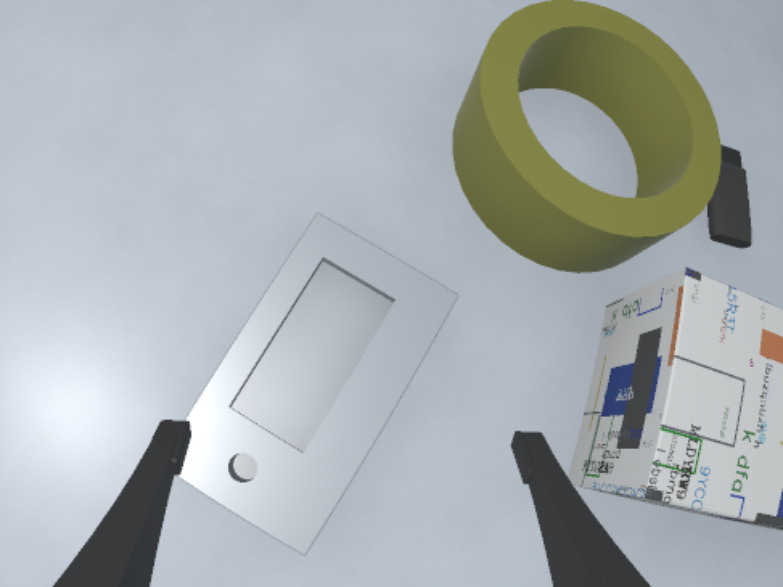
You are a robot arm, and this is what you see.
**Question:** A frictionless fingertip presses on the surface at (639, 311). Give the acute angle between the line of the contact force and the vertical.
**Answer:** Approx. 90°.

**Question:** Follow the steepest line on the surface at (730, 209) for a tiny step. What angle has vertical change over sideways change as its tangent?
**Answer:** Approx. 0°.

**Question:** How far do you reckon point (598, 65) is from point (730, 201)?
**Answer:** Approx. 4 inches.

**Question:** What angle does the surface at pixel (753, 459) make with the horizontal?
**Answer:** Approx. 0°.

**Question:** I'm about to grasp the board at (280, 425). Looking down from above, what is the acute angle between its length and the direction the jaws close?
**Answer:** Approx. 61°.

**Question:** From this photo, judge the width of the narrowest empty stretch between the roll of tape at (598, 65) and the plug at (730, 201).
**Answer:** Approx. 1 inch.

